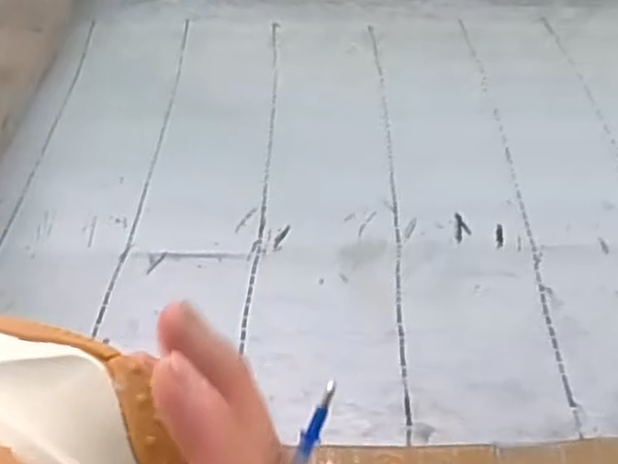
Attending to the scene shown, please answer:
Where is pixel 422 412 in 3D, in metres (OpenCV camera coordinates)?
(0.091, 0.144, 0.561)

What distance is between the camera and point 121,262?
2.312 ft

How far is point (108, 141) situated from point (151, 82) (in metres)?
0.13

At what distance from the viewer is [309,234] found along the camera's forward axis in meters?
0.73

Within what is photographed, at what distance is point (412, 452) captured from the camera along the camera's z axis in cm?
49.4

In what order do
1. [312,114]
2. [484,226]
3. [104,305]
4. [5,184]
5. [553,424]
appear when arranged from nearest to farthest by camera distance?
[553,424] → [104,305] → [484,226] → [5,184] → [312,114]

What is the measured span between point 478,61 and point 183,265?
52.6 centimetres

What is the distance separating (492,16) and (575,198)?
0.43 m

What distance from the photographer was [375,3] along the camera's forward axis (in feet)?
3.64

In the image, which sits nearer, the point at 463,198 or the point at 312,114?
the point at 463,198

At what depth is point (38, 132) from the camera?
0.87 metres

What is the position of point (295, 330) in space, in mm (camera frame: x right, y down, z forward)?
(-12, 88, 627)

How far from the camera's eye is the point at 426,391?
0.58 m

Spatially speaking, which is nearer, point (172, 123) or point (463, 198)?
point (463, 198)

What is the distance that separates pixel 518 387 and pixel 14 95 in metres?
0.64

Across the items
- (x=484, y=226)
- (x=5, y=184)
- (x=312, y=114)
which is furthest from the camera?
(x=312, y=114)

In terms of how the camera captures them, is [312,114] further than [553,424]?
Yes

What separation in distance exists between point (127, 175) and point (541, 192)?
0.46 metres

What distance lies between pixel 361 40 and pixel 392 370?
57.3 cm

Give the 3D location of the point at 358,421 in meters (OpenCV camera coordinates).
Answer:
(0.039, 0.149, 0.551)

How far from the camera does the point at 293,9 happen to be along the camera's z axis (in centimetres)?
110.1

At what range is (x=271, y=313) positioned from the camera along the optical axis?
2.109ft

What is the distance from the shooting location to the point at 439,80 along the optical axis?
37.05 inches
